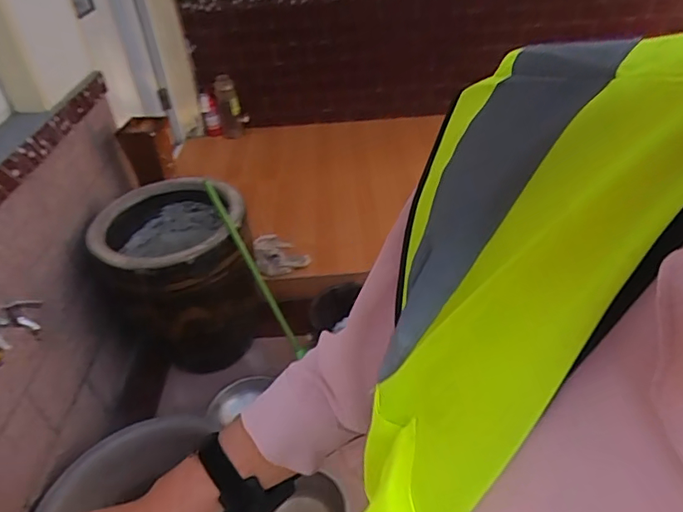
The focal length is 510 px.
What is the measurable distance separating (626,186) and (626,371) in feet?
0.215

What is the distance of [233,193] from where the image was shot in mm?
1695

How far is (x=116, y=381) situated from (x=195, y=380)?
27.9 cm

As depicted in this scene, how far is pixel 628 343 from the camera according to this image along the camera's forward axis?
18.1 centimetres

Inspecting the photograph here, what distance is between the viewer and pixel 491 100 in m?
0.235

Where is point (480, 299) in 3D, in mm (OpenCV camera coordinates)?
(61, 19, 225)

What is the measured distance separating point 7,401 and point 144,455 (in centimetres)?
39.2

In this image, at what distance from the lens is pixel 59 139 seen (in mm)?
1457

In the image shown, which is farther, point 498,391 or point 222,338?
point 222,338

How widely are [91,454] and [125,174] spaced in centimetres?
97.0

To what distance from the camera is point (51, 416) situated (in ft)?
4.677

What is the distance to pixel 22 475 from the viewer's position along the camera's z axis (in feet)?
4.295

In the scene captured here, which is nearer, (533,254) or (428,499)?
(533,254)

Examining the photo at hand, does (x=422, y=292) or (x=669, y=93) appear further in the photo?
(x=422, y=292)

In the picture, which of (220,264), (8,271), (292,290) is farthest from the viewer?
(292,290)

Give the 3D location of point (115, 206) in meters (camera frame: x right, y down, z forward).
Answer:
(-0.746, -0.163, 1.677)

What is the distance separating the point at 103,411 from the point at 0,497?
1.350 feet

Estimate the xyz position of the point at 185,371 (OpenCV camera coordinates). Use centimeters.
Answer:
(-54.9, 40.6, 179.4)

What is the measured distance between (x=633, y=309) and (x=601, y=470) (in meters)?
0.061

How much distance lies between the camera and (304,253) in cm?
224.9

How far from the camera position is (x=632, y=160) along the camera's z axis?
0.580 ft

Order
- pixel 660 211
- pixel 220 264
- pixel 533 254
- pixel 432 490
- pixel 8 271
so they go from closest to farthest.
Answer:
1. pixel 660 211
2. pixel 533 254
3. pixel 432 490
4. pixel 8 271
5. pixel 220 264

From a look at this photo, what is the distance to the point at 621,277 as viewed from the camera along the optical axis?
6.96 inches
